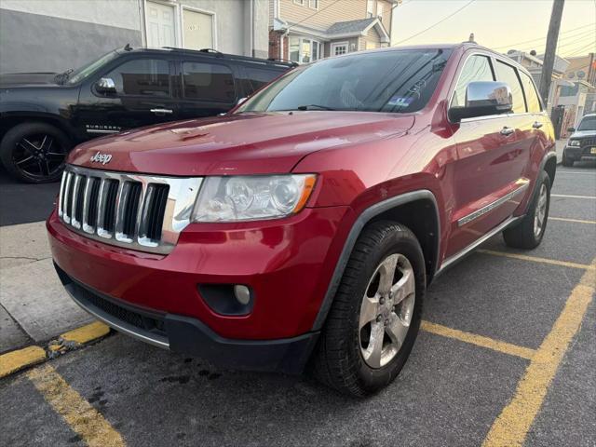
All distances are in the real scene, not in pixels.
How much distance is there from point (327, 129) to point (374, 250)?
64cm

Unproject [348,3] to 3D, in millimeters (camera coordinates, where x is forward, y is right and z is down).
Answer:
(23469, 2565, -11132)

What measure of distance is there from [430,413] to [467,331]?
0.98 m

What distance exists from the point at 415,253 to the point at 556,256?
3.04 m

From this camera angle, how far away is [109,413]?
7.57ft

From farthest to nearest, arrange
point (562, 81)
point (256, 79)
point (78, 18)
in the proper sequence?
point (562, 81)
point (78, 18)
point (256, 79)

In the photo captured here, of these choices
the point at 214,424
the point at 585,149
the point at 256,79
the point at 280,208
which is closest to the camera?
the point at 280,208

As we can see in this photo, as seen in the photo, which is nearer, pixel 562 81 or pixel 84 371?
pixel 84 371

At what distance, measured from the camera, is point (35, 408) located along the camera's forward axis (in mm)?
2355

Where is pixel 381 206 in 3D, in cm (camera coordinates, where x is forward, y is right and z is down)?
(210, 38, -8)

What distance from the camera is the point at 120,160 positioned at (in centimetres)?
209

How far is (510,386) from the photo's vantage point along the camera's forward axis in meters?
2.48

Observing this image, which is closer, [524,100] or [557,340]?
[557,340]

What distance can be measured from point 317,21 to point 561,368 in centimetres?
2127

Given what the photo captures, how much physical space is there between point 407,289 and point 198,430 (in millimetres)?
1244

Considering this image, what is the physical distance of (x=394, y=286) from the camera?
2.36 m

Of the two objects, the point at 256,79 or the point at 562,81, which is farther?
the point at 562,81

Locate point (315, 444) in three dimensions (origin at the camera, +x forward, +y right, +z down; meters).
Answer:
(2.07, 0.08, 0.98)

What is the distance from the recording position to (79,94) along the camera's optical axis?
6000 mm

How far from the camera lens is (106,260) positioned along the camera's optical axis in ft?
6.61

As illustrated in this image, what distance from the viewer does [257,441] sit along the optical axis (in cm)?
209

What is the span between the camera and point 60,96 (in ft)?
19.4

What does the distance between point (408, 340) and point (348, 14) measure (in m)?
24.1
